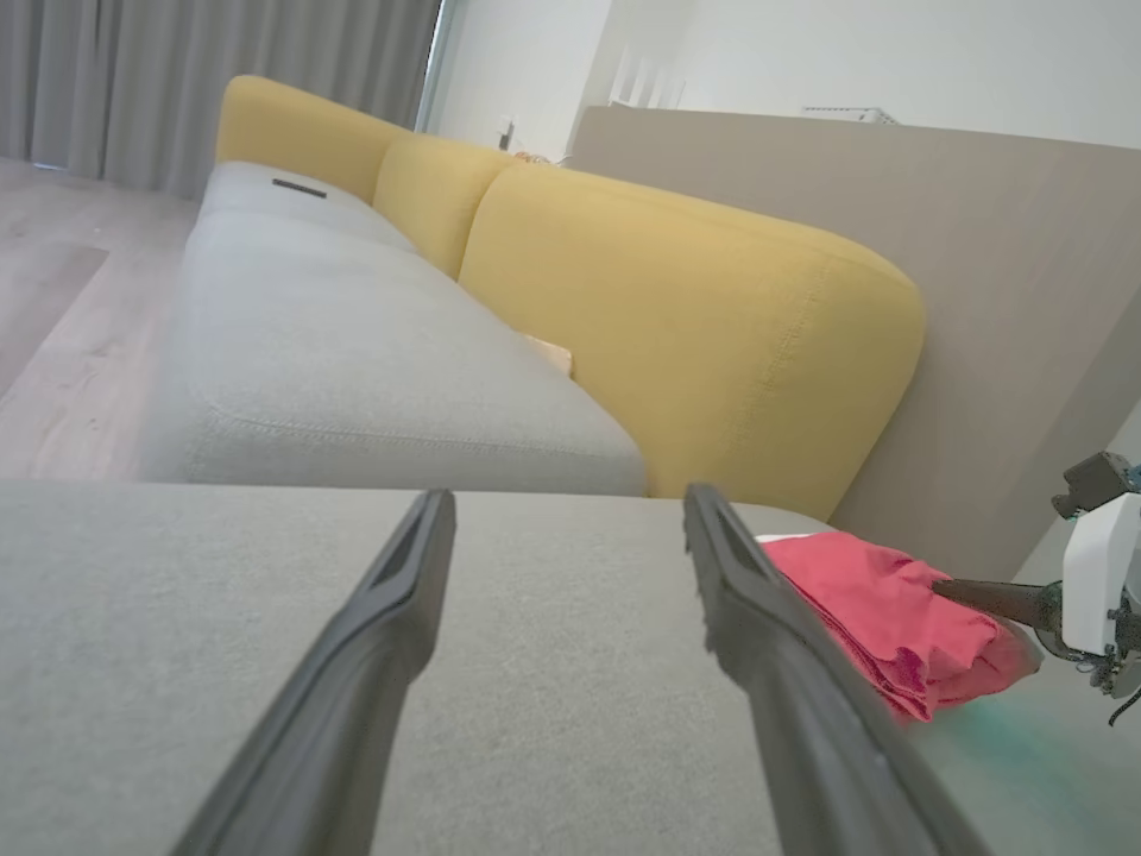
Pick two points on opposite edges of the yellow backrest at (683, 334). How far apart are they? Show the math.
True size ≈ 42.4 cm
Opposite edges: (649, 475), (716, 204)
Size in pixels = √((716 − 649)² + (475 − 204)²) = 279 px
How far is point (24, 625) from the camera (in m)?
0.213
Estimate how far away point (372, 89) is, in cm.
317.4
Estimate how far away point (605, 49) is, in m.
1.709
